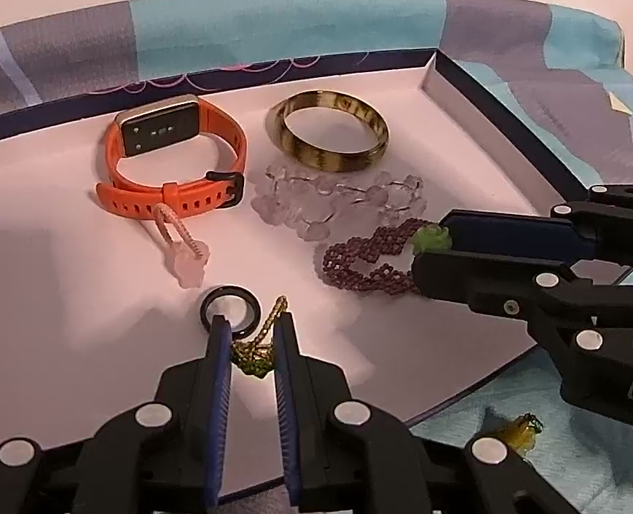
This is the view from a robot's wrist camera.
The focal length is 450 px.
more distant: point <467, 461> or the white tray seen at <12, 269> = The white tray seen at <12, 269>
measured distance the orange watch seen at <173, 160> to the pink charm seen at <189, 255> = 2.4 in
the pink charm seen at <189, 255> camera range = 6.7 in
